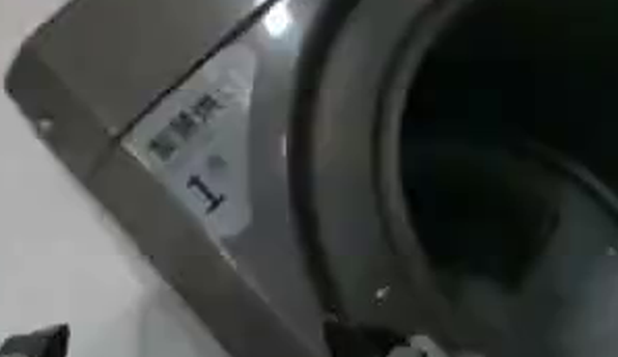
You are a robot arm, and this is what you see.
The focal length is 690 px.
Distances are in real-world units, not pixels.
How far do you reckon the spot at column 86, row 90 is from the spot at column 227, row 335? Answer in a sentence. As the crow flies, the spot at column 86, row 90 to the spot at column 227, row 335 is 233 mm.
How much is the distance from the spot at column 310, row 40 to the spot at column 233, row 270? Answer in a sentence. Going straight from the spot at column 310, row 40 to the spot at column 233, row 270 covers 203 mm.
What distance is the spot at column 363, row 301 from the camera at? Answer in a sentence. The camera is separated from the spot at column 363, row 301 by 543 mm.
which is nearer, the spot at column 417, row 84 or the spot at column 227, row 335
Answer in a sentence. Between the spot at column 417, row 84 and the spot at column 227, row 335, the lens is nearest to the spot at column 227, row 335.
does the spot at column 233, row 270 sit further than 400 mm away from the lens
Return a boolean. true
Report the depth value at the spot at column 96, row 13. Answer in a sentence. The estimated depth of the spot at column 96, row 13 from the camera is 577 mm.
